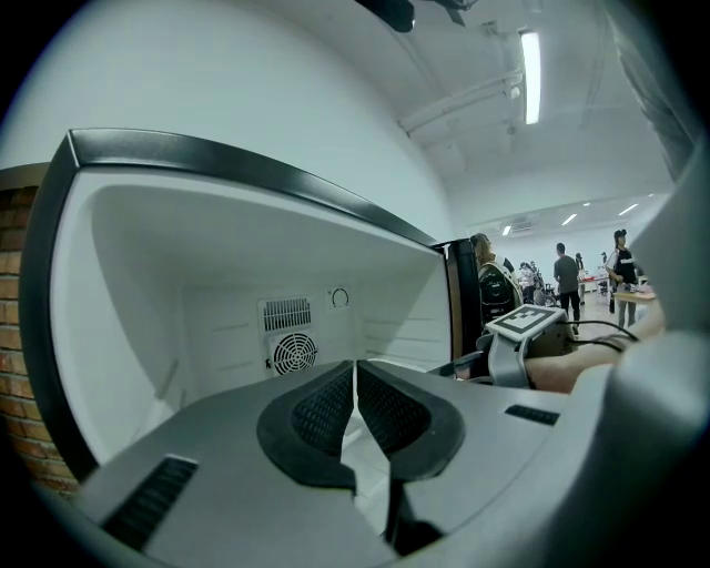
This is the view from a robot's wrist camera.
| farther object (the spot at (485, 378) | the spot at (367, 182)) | The spot at (367, 182). |
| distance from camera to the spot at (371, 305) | 366 millimetres. |
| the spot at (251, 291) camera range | 235 millimetres. |
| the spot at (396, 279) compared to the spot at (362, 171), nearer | The spot at (396, 279). |
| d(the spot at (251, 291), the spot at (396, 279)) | 256 millimetres. |
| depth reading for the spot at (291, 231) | 98 millimetres. |
